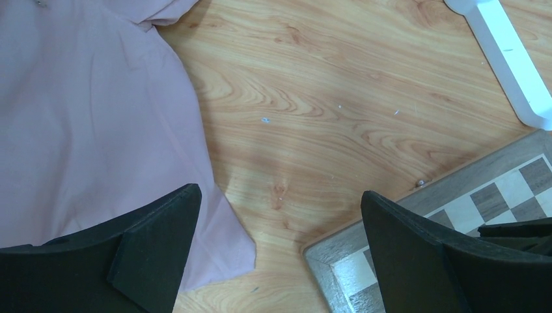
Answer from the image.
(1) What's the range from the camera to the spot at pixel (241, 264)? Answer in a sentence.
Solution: Its depth is about 26.6cm.
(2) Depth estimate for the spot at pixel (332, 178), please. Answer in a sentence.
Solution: The depth is 29.6cm.
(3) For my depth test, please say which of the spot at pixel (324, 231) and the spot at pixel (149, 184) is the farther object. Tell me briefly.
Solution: Probably the spot at pixel (324, 231).
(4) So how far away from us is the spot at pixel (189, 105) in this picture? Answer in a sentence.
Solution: It's 26.0cm away.
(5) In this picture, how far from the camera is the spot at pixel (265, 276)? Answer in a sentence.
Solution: The camera is 27.7cm from the spot at pixel (265, 276).
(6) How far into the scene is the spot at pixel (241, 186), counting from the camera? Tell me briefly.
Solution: Close to 29.0cm.
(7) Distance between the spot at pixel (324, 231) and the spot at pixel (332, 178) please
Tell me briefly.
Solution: Roughly 5.4cm in a straight line.
